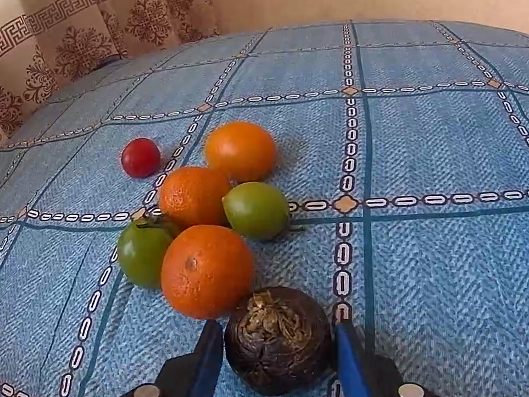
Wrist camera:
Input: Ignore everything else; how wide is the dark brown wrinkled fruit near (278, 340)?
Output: 3.9 cm.
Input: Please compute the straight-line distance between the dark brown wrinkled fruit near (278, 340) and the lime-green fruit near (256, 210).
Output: 6.5 cm.
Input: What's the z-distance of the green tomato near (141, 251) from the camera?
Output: 14.1 cm.
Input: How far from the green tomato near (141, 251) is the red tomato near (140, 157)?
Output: 10.5 cm.
